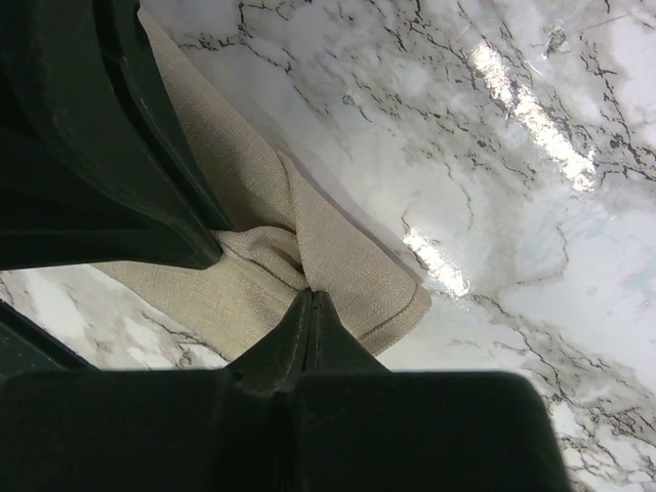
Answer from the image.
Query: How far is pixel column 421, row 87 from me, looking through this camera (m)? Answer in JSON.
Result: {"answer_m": 0.142}
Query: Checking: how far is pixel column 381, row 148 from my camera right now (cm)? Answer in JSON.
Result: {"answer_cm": 15.3}
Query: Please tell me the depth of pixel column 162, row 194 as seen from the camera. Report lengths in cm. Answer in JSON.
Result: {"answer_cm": 9.6}
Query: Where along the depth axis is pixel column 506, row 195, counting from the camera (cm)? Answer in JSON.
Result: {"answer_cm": 15.4}
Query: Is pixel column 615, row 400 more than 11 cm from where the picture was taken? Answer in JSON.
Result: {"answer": true}
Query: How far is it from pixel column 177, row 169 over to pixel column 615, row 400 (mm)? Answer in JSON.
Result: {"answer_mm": 216}
